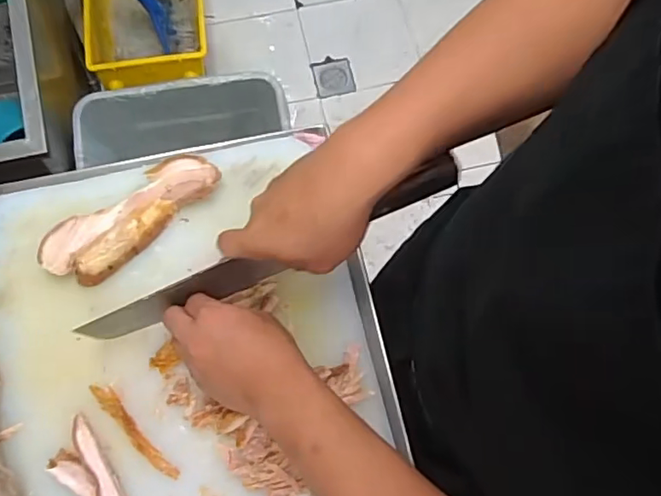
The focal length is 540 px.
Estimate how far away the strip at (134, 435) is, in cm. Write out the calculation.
Edge pixels: (96, 385), (171, 478)
Real span: about 10.8 cm
Apparent span = sqrt((171 - 96)^2 + (478 - 385)^2) = 119 px
Depth = focal length * real span / apparent span = 540 * 10.8 / 119 = 49.0 cm
